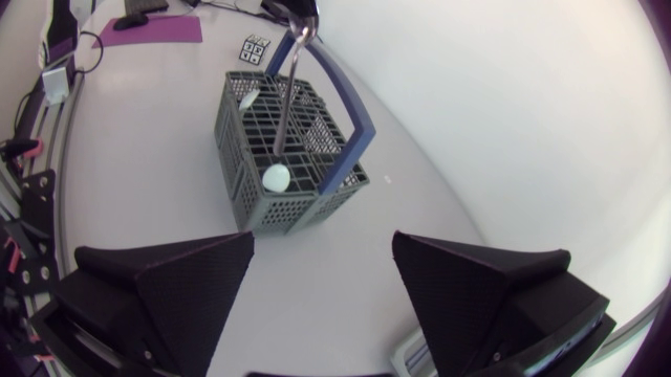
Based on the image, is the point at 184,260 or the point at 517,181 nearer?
the point at 184,260

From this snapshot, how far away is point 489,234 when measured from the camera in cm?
60.9

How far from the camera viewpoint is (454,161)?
0.669 m

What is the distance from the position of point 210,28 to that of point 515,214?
111.8 cm

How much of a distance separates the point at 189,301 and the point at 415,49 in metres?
0.840

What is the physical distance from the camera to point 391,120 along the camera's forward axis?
0.753m

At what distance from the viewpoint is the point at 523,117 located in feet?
1.563

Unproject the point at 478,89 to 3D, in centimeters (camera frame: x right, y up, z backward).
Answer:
(44.5, 25.5, -56.0)

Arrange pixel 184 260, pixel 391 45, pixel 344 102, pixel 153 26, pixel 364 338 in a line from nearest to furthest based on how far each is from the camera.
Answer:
pixel 184 260 < pixel 344 102 < pixel 364 338 < pixel 153 26 < pixel 391 45

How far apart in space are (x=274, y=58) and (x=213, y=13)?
697 millimetres

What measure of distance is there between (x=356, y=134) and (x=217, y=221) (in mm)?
219

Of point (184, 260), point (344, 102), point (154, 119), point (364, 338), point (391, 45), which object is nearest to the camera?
point (184, 260)

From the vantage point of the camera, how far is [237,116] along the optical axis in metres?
0.262

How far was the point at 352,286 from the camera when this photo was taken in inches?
13.18

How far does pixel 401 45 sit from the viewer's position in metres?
0.706

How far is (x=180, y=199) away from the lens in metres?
0.286

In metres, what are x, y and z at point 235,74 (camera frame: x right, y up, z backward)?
(-0.134, 0.151, -0.313)

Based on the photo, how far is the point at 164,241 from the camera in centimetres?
24.2

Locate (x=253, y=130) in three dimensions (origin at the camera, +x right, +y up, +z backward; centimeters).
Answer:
(-8.5, 5.4, -26.5)

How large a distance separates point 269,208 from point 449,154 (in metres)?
0.629

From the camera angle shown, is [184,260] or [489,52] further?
[489,52]

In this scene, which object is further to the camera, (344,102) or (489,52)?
(489,52)

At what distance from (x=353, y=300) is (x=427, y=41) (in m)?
0.756
